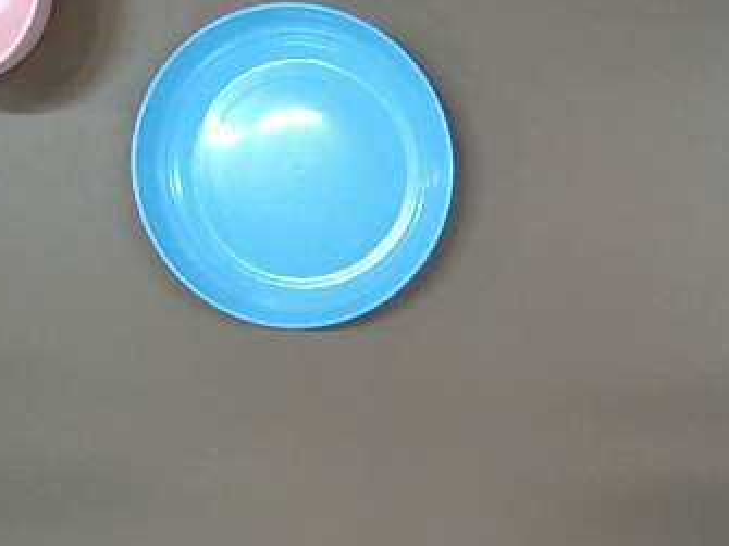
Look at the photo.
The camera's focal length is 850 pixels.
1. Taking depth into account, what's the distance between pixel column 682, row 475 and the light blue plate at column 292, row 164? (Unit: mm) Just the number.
330
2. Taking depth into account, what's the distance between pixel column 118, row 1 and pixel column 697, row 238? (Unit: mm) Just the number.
400
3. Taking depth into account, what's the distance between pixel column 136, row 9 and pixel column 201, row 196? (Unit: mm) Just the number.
125
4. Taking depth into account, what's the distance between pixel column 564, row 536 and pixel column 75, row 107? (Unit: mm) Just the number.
428
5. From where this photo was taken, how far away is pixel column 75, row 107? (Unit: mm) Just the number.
570
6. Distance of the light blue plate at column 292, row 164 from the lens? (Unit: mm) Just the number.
551
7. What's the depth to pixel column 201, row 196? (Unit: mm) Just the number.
559
